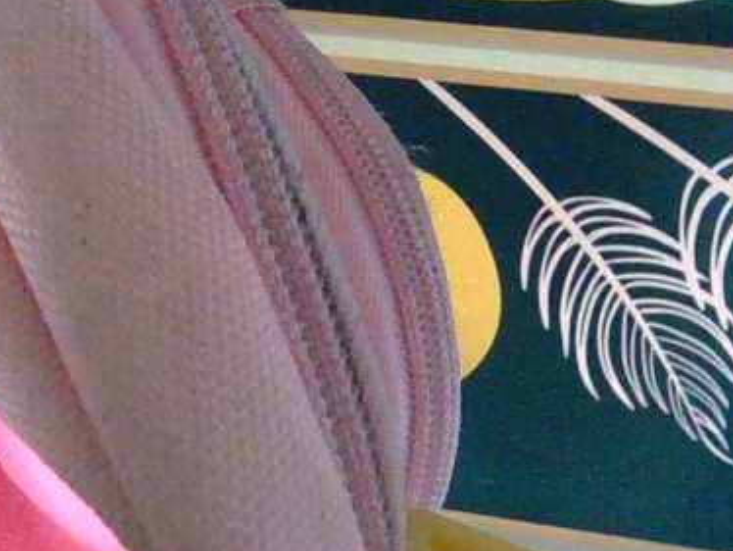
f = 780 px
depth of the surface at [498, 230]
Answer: Roughly 56.6 centimeters.
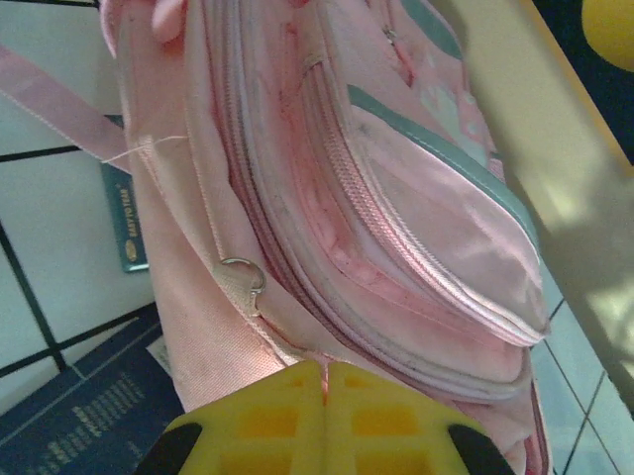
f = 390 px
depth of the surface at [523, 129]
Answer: Roughly 53.5 centimeters.
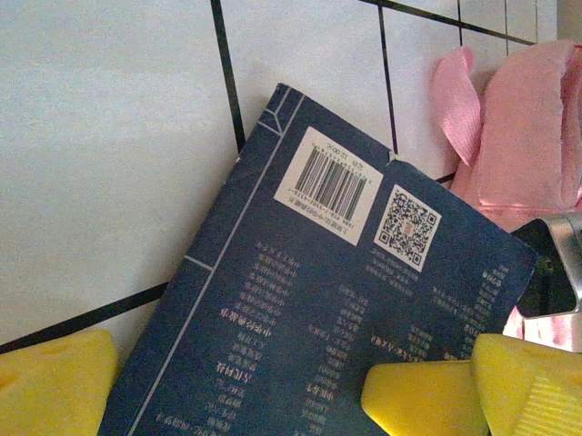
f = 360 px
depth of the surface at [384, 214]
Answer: Roughly 12.5 centimeters.
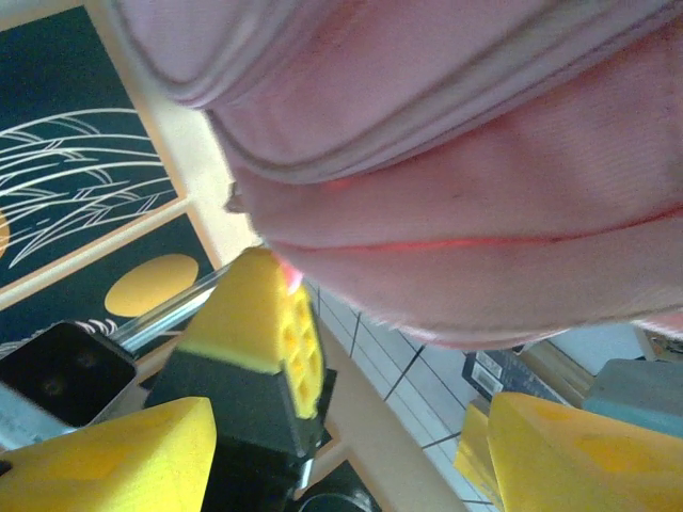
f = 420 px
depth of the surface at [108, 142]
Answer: Roughly 53.0 centimeters.
